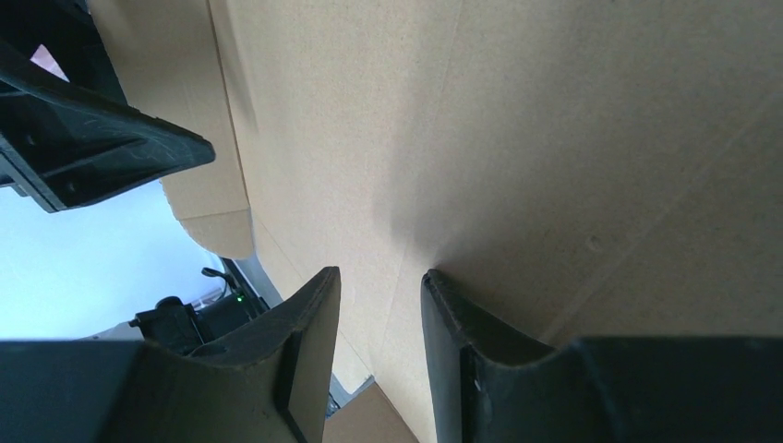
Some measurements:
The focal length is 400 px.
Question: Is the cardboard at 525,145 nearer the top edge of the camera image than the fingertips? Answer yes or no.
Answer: Yes

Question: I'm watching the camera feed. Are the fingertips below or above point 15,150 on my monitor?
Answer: Below

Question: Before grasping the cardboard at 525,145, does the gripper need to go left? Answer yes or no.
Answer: No

